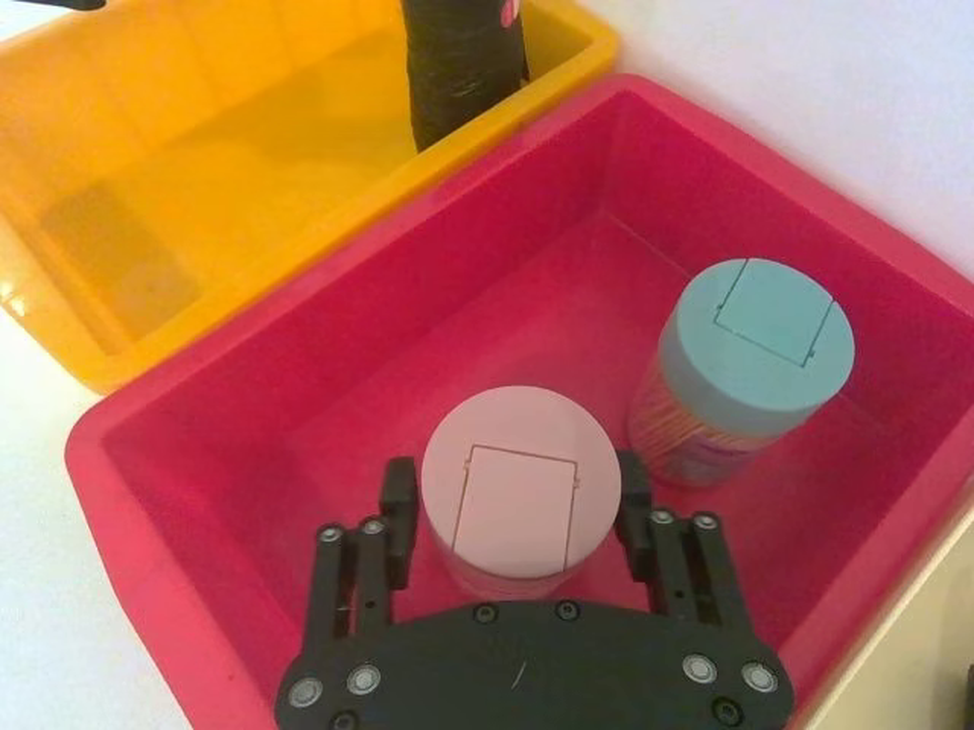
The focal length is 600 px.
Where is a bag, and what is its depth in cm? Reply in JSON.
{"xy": [458, 53], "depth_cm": 22.3}
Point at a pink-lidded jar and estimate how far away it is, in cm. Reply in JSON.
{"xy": [519, 508], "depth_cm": 14.3}
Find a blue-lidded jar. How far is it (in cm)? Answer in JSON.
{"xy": [746, 373], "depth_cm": 16.0}
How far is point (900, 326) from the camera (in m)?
0.21
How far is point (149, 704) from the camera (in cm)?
20.0
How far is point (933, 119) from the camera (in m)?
0.19
